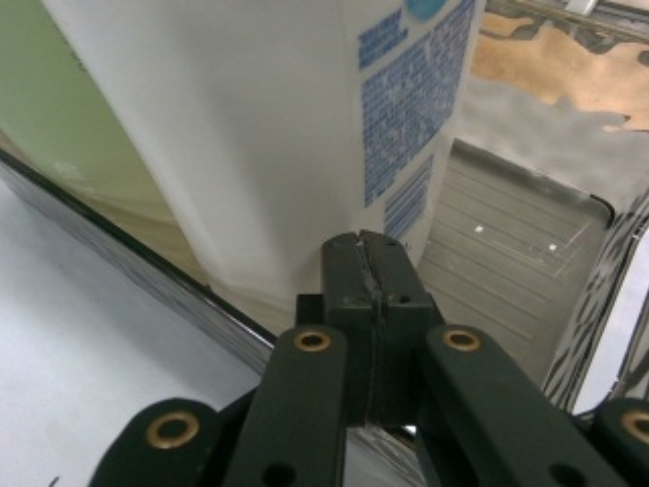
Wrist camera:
Q1. Next: pixel (x=562, y=364) or pixel (x=645, y=362), which is closer to the camera?
A1. pixel (x=645, y=362)

Q2. Please give distance of pixel (x=645, y=362) from pixel (x=449, y=356). Answer in millimetres. Just the number.
A2. 63

Q3. Say the depth of pixel (x=489, y=232). Answer in millimetres. Just the number.
A3. 197

Q4. depth of pixel (x=611, y=352)
Answer in millimetres. Just the number.
A4. 169

